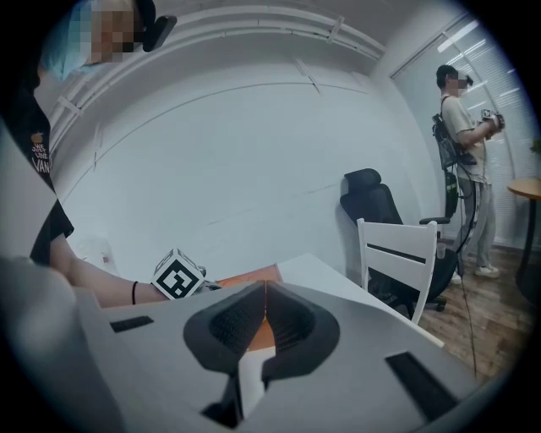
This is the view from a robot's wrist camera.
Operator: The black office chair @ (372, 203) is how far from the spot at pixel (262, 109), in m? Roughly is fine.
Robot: Approximately 1.15 m.
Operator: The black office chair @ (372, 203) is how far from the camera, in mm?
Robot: It's 841 mm away.
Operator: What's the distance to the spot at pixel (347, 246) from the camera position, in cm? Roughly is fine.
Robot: The camera is 94 cm from the spot at pixel (347, 246).
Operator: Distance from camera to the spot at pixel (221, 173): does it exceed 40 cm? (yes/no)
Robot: Yes
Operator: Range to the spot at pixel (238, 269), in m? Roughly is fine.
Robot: It's roughly 0.84 m from the lens.
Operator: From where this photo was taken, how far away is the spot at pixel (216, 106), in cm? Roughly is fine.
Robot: Somewhere near 81 cm.
